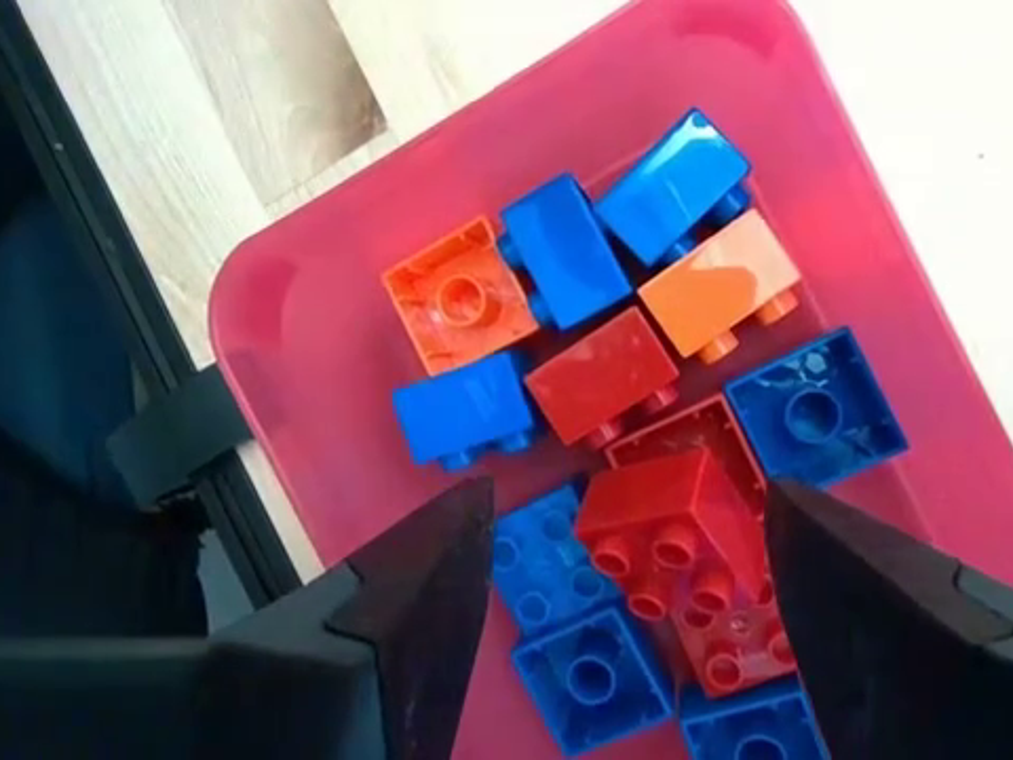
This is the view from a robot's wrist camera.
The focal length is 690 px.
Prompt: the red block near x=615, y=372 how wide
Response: It measures about 0.019 m.

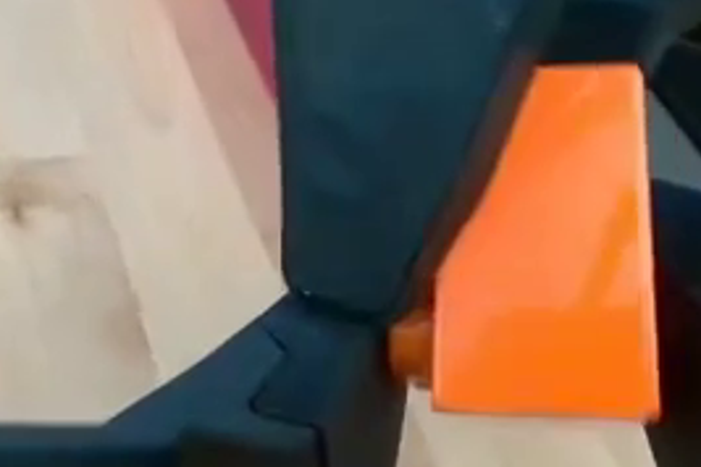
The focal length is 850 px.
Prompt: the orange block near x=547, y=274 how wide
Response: It measures about 0.018 m.

